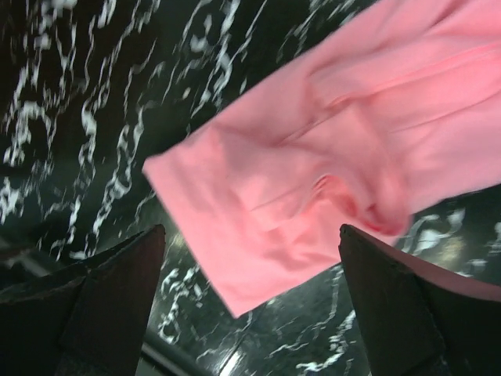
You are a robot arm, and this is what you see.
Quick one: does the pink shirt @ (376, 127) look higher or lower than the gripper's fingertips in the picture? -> higher
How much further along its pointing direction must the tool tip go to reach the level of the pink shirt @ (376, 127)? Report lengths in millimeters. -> 124 mm
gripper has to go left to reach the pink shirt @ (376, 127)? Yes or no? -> no
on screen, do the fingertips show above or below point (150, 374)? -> above
